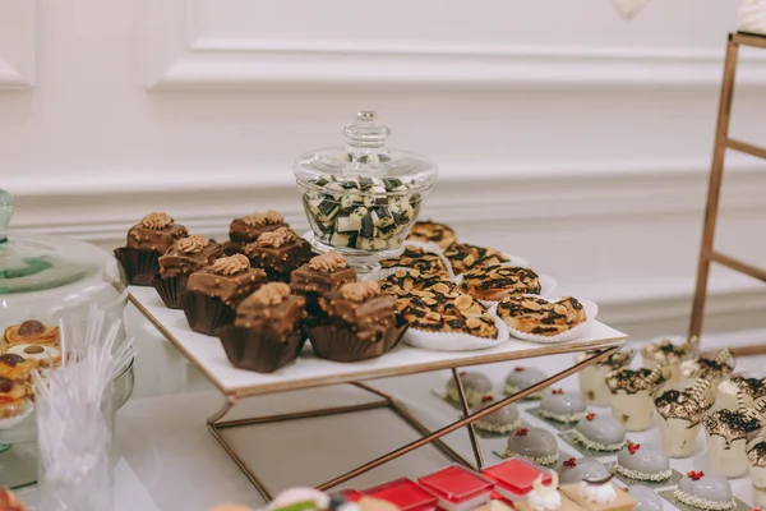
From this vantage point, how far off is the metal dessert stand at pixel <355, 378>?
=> 38.3 in.
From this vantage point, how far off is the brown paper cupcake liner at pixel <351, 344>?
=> 38.8 in.
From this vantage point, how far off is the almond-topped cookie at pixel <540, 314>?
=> 41.7 in.
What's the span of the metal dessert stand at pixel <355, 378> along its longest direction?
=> 12.9 in.
